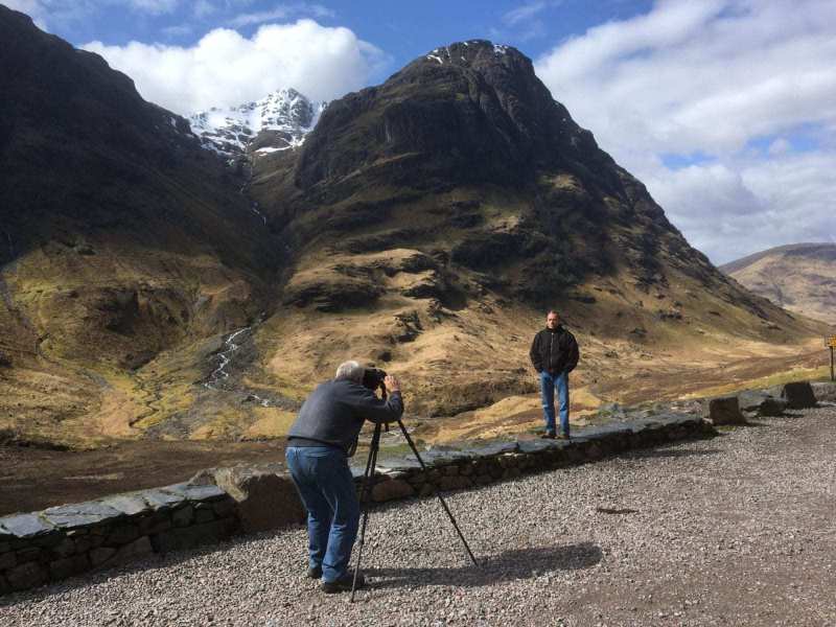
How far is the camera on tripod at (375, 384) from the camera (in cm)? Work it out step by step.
Endpoints: (367, 367), (383, 397)
Actual span ≈ 42.4 cm
Apparent span = √((383 − 367)² + (397 − 367)²) = 34 px
Focal length ≈ 660 px
Distance = focal length × actual span / apparent span = 660 × 42.4 / 34 = 823.1 cm
